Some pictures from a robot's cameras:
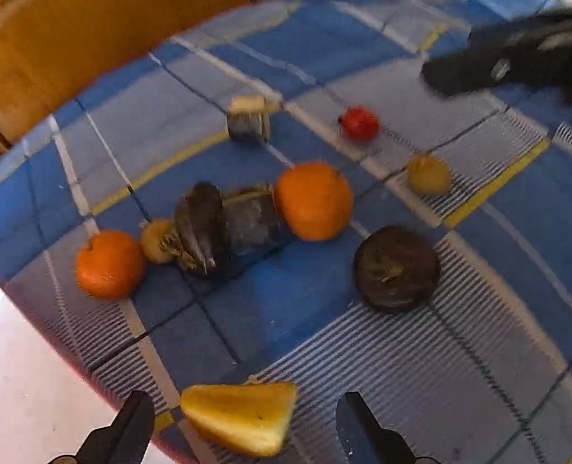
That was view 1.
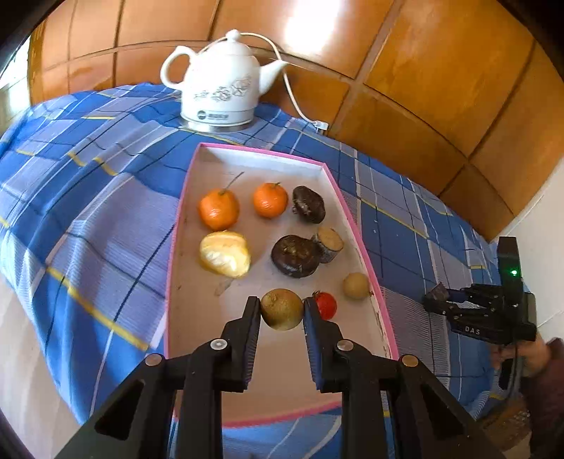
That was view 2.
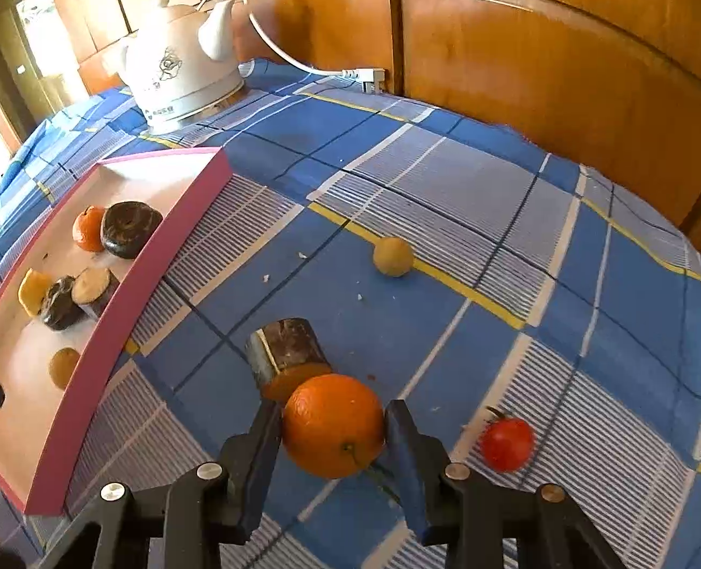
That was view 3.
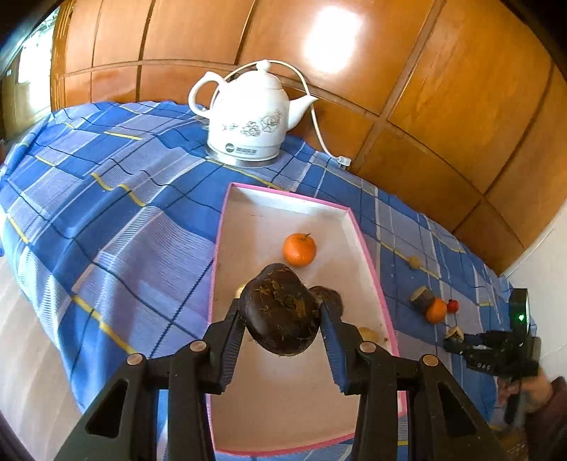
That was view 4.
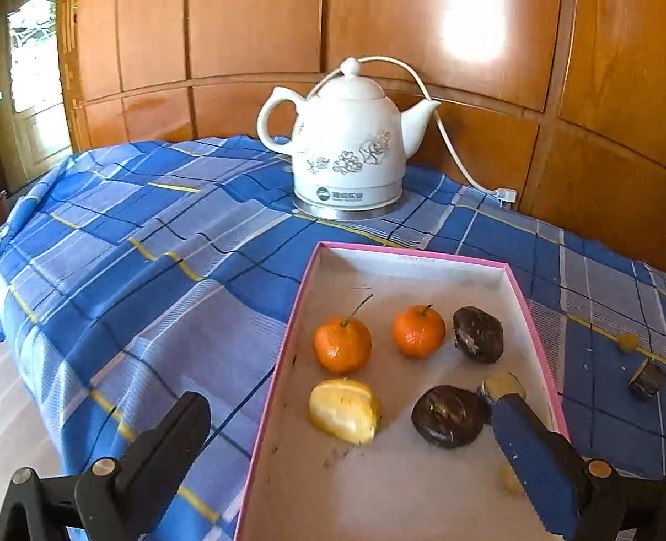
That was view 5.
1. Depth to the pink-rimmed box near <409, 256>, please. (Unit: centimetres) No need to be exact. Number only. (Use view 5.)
31
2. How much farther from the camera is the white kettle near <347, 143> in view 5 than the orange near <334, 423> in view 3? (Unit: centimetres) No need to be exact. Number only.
26
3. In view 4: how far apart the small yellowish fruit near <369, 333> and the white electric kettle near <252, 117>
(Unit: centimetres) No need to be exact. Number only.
35
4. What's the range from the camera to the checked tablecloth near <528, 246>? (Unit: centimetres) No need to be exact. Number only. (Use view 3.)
21
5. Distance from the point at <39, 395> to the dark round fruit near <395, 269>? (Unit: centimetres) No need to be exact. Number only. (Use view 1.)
20
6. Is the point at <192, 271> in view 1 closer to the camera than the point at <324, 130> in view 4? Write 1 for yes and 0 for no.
1
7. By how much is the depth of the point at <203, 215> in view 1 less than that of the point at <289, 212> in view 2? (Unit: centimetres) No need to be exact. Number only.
10
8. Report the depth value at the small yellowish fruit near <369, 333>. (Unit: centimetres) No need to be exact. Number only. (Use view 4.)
21
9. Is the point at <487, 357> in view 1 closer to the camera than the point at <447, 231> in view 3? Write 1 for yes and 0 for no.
1
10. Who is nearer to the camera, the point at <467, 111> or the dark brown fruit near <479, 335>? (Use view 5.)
dark brown fruit near <479, 335>
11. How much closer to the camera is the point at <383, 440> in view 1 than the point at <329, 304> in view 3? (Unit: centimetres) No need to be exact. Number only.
11
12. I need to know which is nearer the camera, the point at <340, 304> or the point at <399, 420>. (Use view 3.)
point at <399, 420>
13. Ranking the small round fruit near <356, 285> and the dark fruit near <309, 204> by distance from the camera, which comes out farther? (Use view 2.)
dark fruit
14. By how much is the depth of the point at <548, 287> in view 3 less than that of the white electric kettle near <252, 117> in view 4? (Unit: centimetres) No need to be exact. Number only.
12
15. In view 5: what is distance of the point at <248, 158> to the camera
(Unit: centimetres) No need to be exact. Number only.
63
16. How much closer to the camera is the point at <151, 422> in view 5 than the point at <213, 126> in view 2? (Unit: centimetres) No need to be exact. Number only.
14
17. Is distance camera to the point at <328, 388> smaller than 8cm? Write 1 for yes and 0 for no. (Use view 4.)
0
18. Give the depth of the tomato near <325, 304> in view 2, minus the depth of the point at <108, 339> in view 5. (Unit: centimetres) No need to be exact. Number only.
-7
